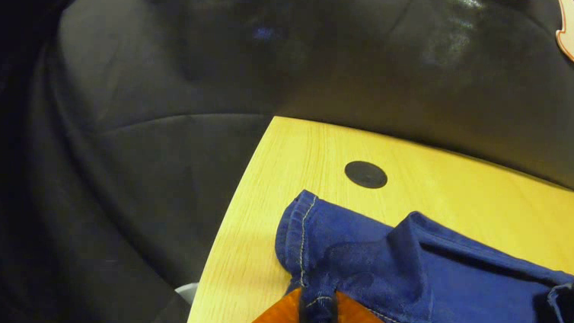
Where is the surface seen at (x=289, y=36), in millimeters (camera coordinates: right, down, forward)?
(-4, -194, 292)

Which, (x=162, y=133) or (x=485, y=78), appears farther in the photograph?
(x=162, y=133)

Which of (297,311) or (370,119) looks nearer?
(297,311)

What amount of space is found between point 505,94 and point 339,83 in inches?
10.97

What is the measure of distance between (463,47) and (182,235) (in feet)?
2.072

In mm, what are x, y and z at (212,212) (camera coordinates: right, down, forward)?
(-152, 111, 460)

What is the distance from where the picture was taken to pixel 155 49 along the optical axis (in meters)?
0.295

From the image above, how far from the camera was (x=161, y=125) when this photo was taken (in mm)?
366

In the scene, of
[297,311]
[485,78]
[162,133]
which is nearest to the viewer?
[297,311]

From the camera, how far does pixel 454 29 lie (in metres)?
0.227

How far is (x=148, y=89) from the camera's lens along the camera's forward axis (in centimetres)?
32.7

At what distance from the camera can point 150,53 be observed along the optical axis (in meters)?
0.296

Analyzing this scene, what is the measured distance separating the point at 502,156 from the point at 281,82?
0.444 metres

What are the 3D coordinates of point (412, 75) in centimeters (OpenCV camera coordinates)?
(17.2, -14.7, 29.7)

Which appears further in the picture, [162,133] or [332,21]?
[162,133]

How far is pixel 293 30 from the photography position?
0.938 ft

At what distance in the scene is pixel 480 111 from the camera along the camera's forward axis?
0.302m

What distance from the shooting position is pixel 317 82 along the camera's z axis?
0.337 m

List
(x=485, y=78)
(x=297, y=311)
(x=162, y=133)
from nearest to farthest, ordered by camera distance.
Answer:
(x=297, y=311) → (x=485, y=78) → (x=162, y=133)

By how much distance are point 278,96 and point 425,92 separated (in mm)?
222

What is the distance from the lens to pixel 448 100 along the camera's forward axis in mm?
308

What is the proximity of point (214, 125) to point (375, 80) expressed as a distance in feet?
0.856

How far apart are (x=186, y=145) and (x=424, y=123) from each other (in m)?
0.397
